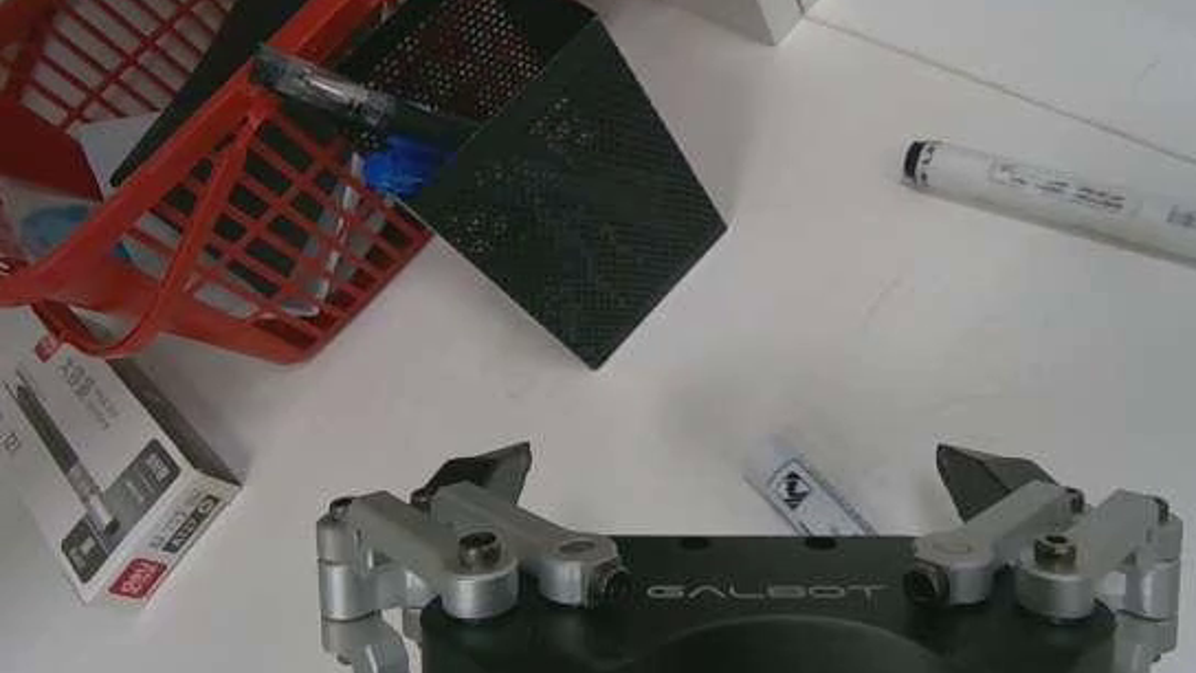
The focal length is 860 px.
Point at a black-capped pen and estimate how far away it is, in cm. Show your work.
Position in the image: (1144, 232)
Endpoints: (1151, 252), (1165, 196)
Apparent span = √((1165 − 1151)² + (252 − 196)²) = 58 px
Physical span ≈ 1.6 cm
Depth = focal length × physical span / apparent span = 860 × 1.6 / 58 = 23.7 cm
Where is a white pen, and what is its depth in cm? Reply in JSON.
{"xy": [807, 493], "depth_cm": 23.2}
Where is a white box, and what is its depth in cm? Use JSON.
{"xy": [100, 467], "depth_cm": 30.9}
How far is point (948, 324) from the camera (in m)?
0.252
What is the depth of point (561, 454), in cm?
27.3
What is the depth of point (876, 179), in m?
0.284
